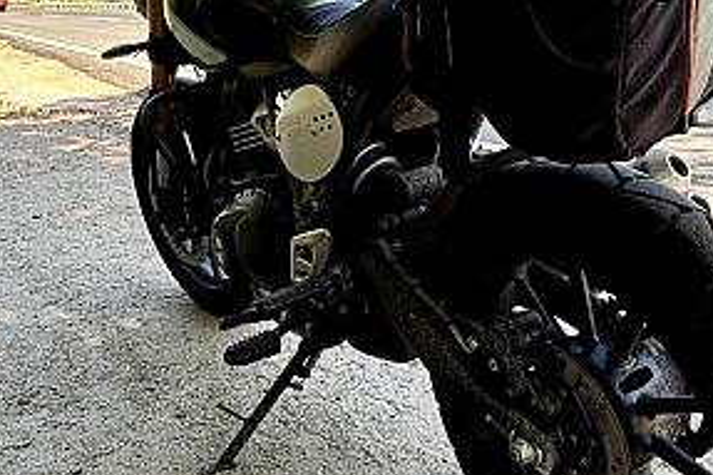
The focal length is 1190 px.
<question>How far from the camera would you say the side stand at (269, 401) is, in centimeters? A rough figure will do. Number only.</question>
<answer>161</answer>
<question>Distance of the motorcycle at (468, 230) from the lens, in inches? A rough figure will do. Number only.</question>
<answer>53</answer>
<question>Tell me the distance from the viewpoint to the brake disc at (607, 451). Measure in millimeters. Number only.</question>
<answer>1221</answer>
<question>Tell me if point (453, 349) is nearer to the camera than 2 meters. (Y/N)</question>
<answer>Y</answer>
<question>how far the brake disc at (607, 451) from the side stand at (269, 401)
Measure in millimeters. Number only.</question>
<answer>556</answer>
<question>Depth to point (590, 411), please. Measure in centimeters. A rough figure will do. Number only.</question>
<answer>124</answer>
